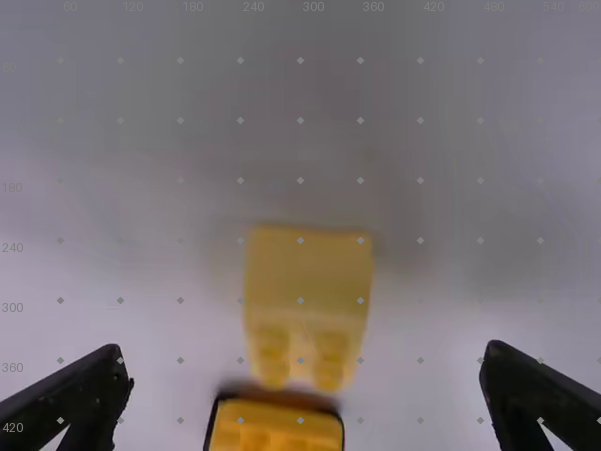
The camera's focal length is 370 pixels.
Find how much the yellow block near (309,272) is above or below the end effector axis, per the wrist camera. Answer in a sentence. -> In tool coordinates, the vertical delta from the gripper's pointing axis to the yellow block near (309,272) is 2.3 cm up.
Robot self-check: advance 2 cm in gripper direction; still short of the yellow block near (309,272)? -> nope
